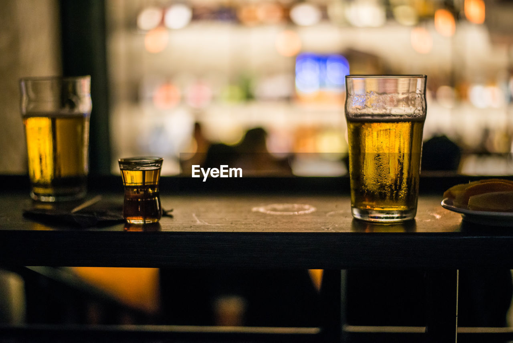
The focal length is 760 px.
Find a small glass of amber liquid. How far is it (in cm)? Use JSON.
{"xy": [141, 188], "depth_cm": 77.6}
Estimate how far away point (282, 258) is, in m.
0.715
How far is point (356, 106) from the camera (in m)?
0.788
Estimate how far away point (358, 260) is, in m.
0.712
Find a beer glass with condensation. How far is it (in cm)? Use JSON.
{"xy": [385, 145], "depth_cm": 77.1}
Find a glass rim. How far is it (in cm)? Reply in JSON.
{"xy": [386, 76], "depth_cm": 77.3}
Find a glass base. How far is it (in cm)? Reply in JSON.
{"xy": [384, 215], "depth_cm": 77.3}
